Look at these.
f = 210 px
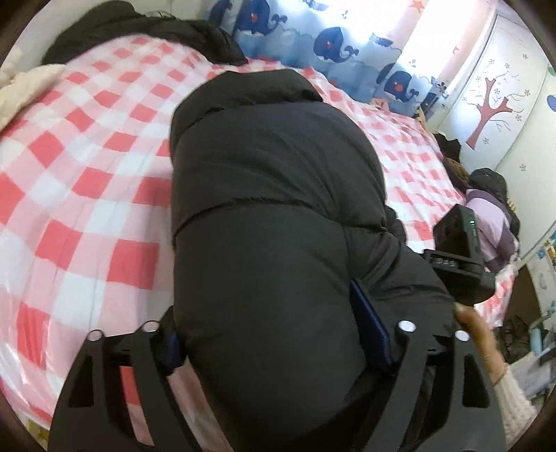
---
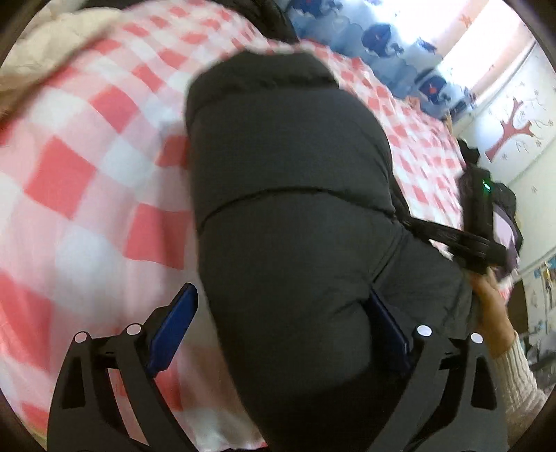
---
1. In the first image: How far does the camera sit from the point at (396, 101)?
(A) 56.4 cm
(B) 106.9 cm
(B)
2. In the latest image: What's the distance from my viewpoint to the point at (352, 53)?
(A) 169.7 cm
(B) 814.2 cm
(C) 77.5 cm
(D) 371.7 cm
(C)
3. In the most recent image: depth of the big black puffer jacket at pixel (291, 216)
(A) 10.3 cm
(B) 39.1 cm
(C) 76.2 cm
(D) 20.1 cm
(A)
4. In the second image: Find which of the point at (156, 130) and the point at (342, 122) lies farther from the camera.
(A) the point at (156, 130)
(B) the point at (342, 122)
(A)
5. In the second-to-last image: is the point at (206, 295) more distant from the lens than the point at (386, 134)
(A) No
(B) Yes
(A)
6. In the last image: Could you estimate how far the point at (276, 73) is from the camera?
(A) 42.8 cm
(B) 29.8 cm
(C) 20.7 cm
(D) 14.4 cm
(D)
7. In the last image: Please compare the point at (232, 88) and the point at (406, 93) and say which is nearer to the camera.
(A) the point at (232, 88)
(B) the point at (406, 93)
(A)
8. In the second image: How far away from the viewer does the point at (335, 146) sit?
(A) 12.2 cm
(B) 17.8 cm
(A)
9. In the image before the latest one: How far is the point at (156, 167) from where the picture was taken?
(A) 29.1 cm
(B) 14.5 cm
(A)
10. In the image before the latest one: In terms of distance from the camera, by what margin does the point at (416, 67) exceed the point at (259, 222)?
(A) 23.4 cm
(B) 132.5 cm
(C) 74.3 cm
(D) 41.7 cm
(C)
